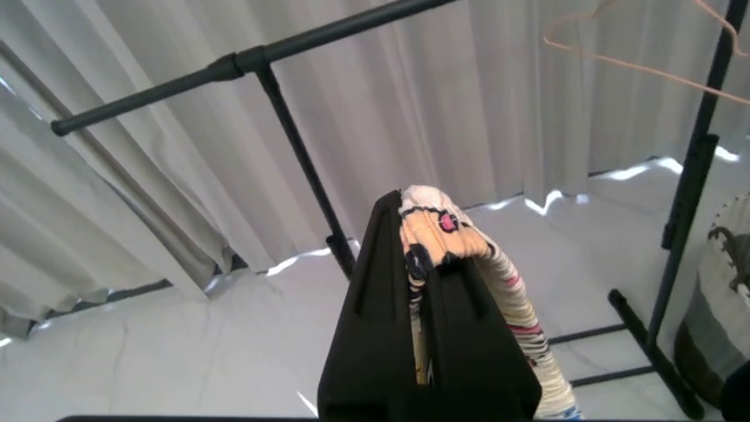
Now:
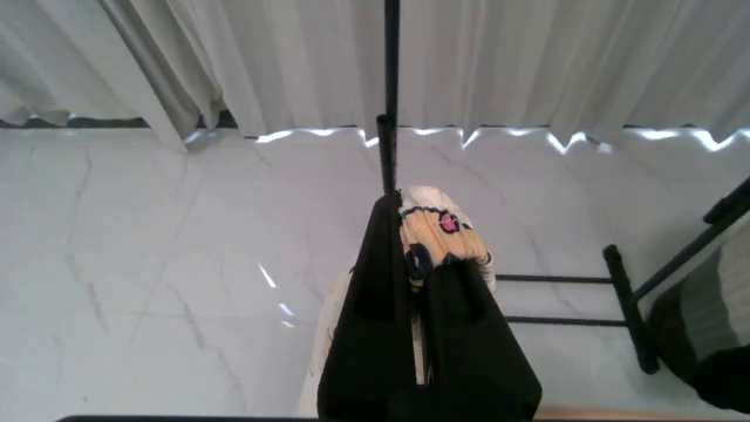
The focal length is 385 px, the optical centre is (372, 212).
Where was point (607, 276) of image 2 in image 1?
[619, 322]
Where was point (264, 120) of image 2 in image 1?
[268, 253]
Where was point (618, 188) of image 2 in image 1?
[605, 231]
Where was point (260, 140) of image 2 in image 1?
[270, 272]
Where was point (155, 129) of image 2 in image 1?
[177, 285]
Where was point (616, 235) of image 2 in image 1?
[615, 278]
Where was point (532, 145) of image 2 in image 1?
[514, 214]
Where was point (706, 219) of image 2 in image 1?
[663, 247]
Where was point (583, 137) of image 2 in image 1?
[559, 195]
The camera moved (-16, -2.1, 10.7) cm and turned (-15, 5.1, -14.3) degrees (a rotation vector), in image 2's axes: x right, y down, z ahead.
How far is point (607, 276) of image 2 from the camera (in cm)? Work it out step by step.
Same point in image 1: (619, 322)
Lens distortion: small
With the camera's turn undone = (619, 322) rotated by (15, -5.1, 14.3) degrees = (543, 264)
Parallax in x = 543 - 607 = -64 px
Pixels from centre = 543 - 372 = 171 px
Depth = (focal length * move right - pixels from centre * move ahead) / parallax = (385 * (-16) - 171 * 10.7) / (-64) = (-6160 - 1829.7) / (-64) = -7989.7 / (-64) = 124.8 cm
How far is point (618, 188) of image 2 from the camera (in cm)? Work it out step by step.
Same point in image 1: (605, 231)
Lens distortion: small
With the camera's turn undone = (605, 231) rotated by (15, -5.1, 14.3) degrees = (562, 183)
Parallax in x = 562 - 618 = -56 px
Pixels from centre = 562 - 372 = 190 px
Depth = (focal length * move right - pixels from centre * move ahead) / parallax = (385 * (-16) - 190 * 10.7) / (-56) = (-6160 - 2033) / (-56) = -8193 / (-56) = 146.3 cm
